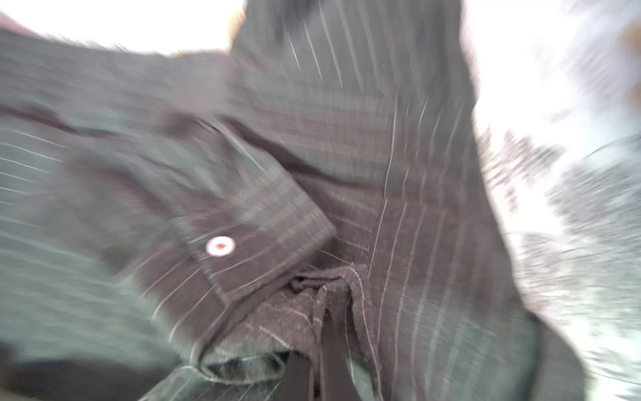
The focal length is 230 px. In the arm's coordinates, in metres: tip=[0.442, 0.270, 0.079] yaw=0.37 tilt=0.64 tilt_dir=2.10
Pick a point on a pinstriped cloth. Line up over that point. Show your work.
Pinstriped cloth: pixel (301, 146)
Going straight down, the gripper lands at: (325, 288)
Offset right in the picture ≈ -0.014 m
Offset up in the picture ≈ 0.088 m
Picture right, in the arm's axes = (cos(yaw), sin(yaw)) = (cos(0.37), sin(0.37)) = (0.932, 0.362)
Picture up, in the arm's axes = (-sin(yaw), cos(yaw)) = (-0.362, 0.932)
Move = offset right × picture right + offset up × picture up = -0.014 × (0.932, 0.362) + 0.088 × (-0.362, 0.932) = (-0.045, 0.077) m
New position = tip + move = (0.442, 0.270) + (-0.045, 0.077) = (0.397, 0.347) m
Length of the move = √((-0.045)² + 0.077²) = 0.089 m
Lined up before the move (within 0.02 m)? 0.089 ≥ 0.02, so no
